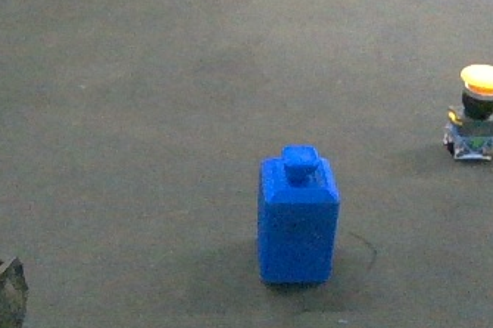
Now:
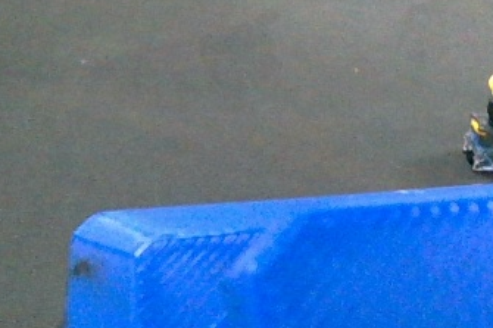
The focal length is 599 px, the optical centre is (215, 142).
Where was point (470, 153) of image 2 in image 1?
[450, 144]
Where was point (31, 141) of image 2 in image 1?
[38, 157]
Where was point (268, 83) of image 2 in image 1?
[258, 96]
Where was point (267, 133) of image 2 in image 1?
[260, 138]
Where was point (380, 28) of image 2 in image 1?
[358, 45]
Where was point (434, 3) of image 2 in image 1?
[407, 22]
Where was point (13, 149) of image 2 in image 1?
[22, 164]
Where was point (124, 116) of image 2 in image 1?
[124, 131]
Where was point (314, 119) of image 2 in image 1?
[303, 124]
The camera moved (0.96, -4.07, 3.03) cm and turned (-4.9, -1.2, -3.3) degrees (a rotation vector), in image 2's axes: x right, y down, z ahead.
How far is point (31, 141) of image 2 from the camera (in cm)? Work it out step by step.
Same point in image 1: (38, 157)
Lens distortion: small
Corrected for the turn = (38, 157) rotated by (4.9, 1.2, 3.3) degrees = (52, 96)
Disparity in y = 96 - 141 = -45 px
Pixels from centre = 96 - 142 = -46 px
Depth = (focal length * move down - pixels from centre * move ahead) / disparity = (599 * (-4.07) - (-46) * 3.03) / (-45) = (-2437.93 - (-139.38)) / (-45) = -2298.55 / (-45) = 51.1 cm
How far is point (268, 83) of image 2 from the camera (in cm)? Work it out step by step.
Same point in image 1: (258, 96)
Lens distortion: small
Corrected for the turn = (258, 96) rotated by (4.9, 1.2, 3.3) degrees = (275, 47)
Disparity in y = 47 - 83 = -36 px
Pixels from centre = 47 - 142 = -95 px
Depth = (focal length * move down - pixels from centre * move ahead) / disparity = (599 * (-4.07) - (-95) * 3.03) / (-36) = (-2437.93 - (-287.85)) / (-36) = -2150.08 / (-36) = 59.7 cm
